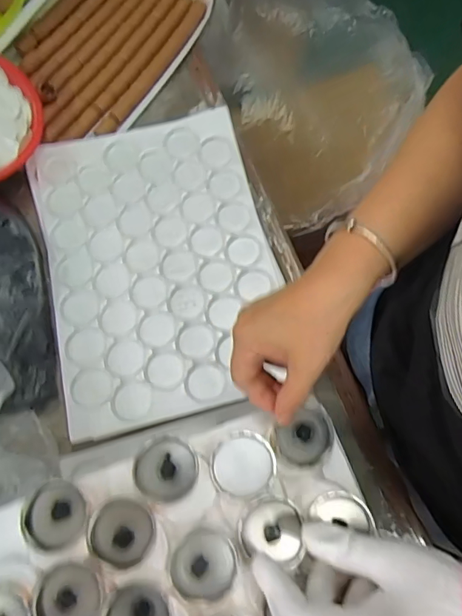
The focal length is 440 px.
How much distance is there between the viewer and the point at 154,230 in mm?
651

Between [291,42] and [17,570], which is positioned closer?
[17,570]

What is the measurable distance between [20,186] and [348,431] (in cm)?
61.2

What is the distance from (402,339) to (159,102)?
598 mm

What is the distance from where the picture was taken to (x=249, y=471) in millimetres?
336

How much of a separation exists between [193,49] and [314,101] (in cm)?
26.0

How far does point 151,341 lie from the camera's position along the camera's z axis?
0.589 m

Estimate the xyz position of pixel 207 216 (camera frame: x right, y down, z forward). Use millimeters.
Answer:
(-35, -137, 658)

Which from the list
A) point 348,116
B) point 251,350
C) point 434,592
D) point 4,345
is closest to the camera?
point 434,592

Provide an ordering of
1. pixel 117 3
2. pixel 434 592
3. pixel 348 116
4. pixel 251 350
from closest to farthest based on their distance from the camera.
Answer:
pixel 434 592, pixel 251 350, pixel 117 3, pixel 348 116

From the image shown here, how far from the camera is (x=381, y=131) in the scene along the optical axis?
90.3cm

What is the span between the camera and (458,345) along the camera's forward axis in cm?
24.5

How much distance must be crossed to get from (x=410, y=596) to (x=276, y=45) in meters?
0.935

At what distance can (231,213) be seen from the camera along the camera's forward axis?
0.657m

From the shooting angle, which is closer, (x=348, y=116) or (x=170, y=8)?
(x=170, y=8)

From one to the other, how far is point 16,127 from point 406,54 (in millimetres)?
840

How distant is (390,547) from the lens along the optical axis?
260 mm

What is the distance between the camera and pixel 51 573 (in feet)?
1.025

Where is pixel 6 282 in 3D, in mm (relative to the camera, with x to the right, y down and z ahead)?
(-287, -33, 565)

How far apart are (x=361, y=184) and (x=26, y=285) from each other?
0.669m

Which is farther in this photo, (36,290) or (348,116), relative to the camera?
(348,116)

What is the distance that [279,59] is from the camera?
90.0 centimetres

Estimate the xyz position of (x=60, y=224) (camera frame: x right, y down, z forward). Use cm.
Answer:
(-24.9, -12.2, 64.3)
